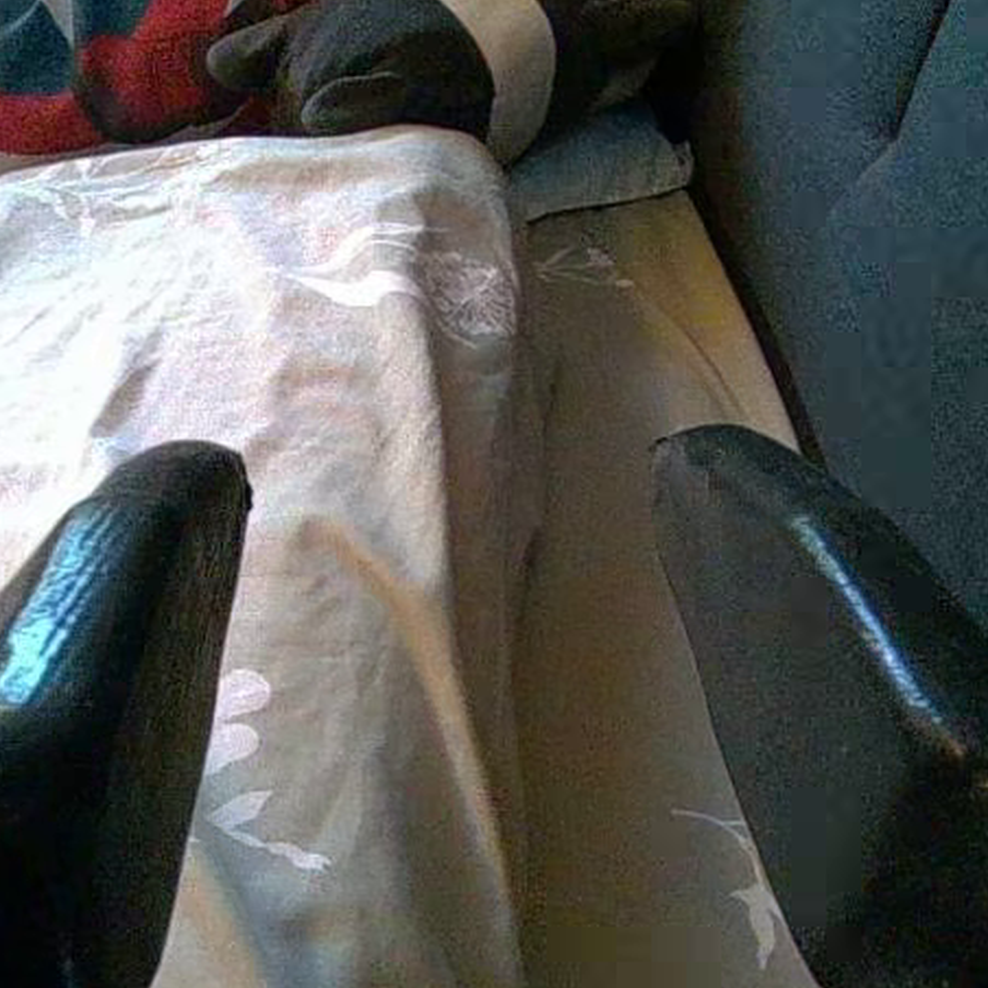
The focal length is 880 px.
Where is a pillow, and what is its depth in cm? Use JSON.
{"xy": [501, 51], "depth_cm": 54.9}
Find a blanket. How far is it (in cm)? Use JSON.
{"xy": [298, 302], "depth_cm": 41.2}
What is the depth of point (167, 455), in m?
0.089
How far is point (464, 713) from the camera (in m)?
0.271
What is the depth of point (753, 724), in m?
0.081
